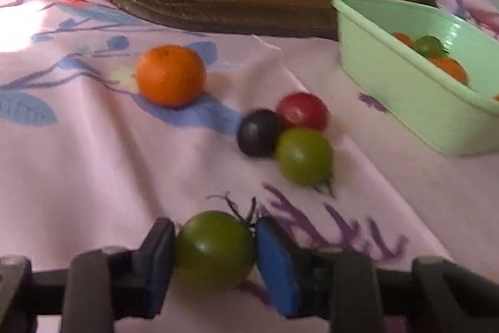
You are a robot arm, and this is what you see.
[request] After turning this image a quarter turn clockwise, is the green tomato located at (304, 154) above or below the orange tangerine located at (171, 75)?
(A) above (B) below
[reply] B
[request] If a cloth is pulled across the picture starting from the left edge, which gets covered first: the dark tomato located at (259, 132) or the orange tangerine located at (171, 75)?
(A) the orange tangerine (B) the dark tomato
[reply] A
